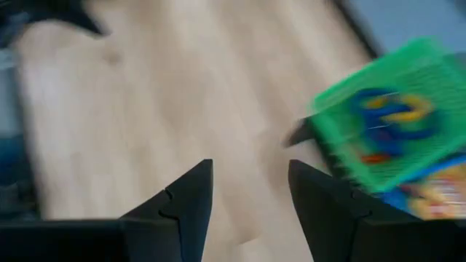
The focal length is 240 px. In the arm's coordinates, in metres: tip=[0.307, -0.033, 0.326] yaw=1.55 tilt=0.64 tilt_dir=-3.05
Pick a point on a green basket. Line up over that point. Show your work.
Green basket: pixel (416, 69)
Where the gripper would land: (253, 190)
Offset right in the picture ≈ 0.225 m
Offset up in the picture ≈ 0.154 m
Picture right, in the arm's axes = (cos(yaw), sin(yaw)) = (cos(1.55), sin(1.55)) = (0.021, 1.000)
Picture up, in the arm's axes = (-sin(yaw), cos(yaw)) = (-1.000, 0.021)
Move = offset right × picture right + offset up × picture up = 0.225 × (0.021, 1.000) + 0.154 × (-1.000, 0.021) = (-0.149, 0.228) m
Goal = tip + move = (0.307, -0.033) + (-0.149, 0.228) = (0.158, 0.195) m
Length of the move = √((-0.149)² + 0.228²) = 0.272 m
Lined up before moving (within 0.02 m)? 0.272 ≥ 0.02, so no
